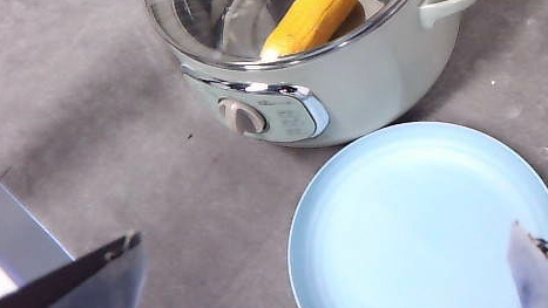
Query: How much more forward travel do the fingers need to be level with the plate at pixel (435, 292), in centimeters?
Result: approx. 20.5 cm
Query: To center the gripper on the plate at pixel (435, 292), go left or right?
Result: right
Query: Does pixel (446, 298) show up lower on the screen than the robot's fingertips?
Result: yes
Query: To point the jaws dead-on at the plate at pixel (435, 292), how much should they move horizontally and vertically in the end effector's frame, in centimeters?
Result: right by 7.6 cm, down by 16.8 cm
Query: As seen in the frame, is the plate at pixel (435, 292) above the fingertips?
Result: no
